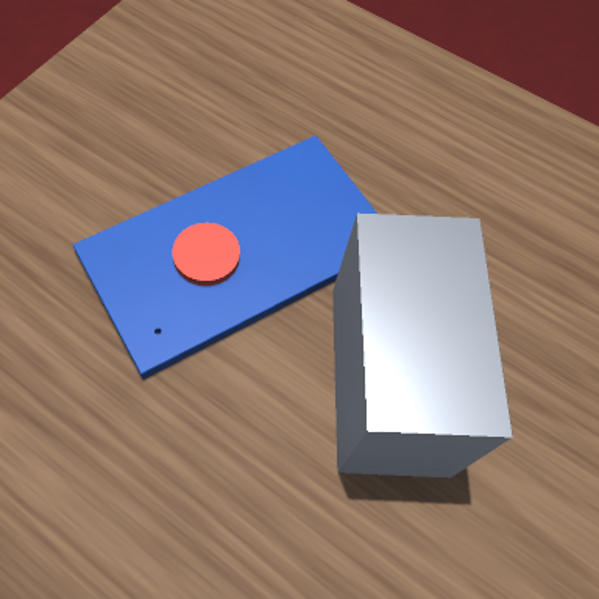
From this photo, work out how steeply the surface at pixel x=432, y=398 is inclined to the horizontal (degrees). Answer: 0°.
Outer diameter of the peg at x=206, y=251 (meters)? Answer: 0.04m.
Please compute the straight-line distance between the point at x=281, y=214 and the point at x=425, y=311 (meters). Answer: 0.14m.
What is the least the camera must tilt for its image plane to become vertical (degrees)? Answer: 63°.
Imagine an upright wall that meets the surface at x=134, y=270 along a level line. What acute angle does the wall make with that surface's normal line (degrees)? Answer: 0°.
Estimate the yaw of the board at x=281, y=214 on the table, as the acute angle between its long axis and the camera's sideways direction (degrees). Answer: 32°.
